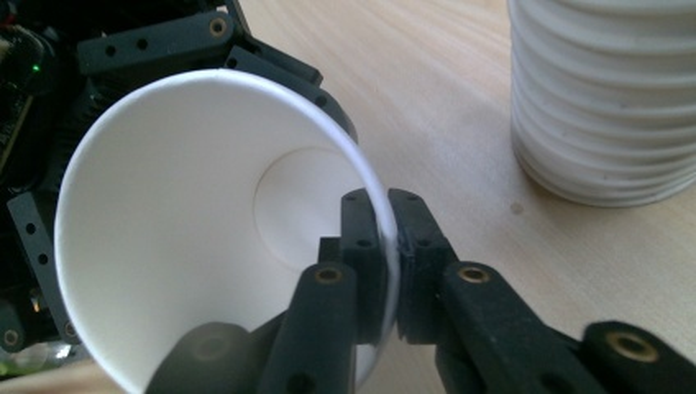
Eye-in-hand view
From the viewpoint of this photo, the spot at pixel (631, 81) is 3.9 inches away.
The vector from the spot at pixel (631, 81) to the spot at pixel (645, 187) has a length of 3.0 inches.
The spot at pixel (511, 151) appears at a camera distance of 7.8 inches.
